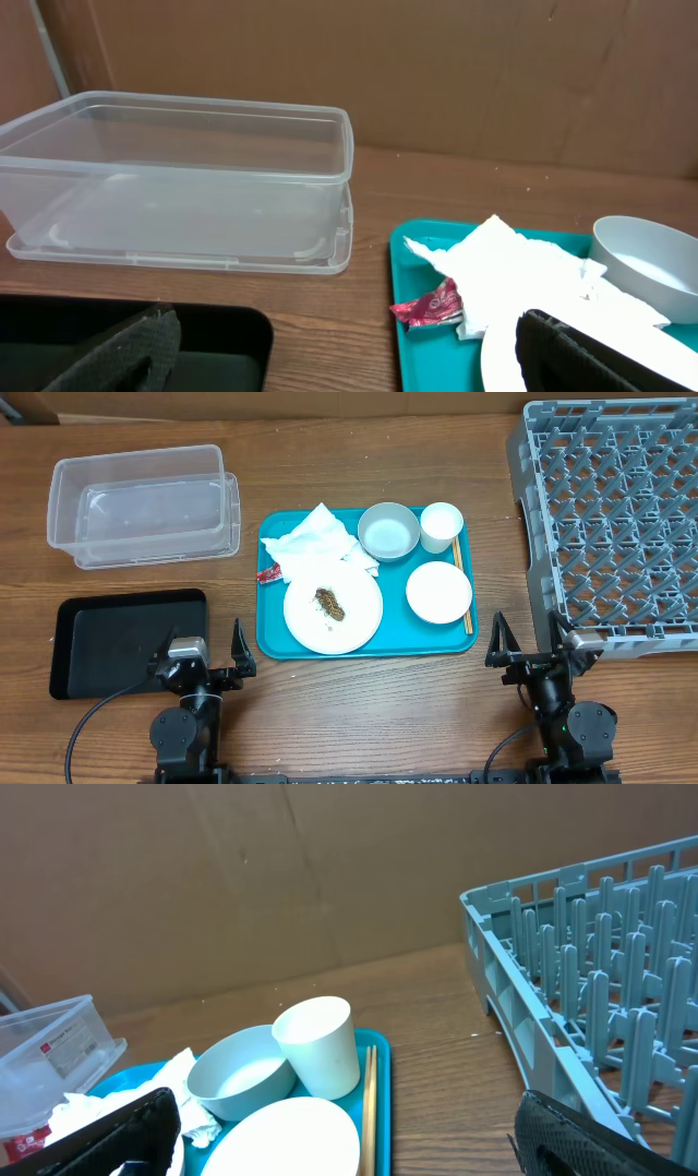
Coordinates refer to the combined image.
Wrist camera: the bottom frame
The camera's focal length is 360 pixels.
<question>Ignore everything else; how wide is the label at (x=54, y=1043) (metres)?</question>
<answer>0.071 metres</answer>
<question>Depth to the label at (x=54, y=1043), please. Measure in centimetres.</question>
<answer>48.9 centimetres</answer>
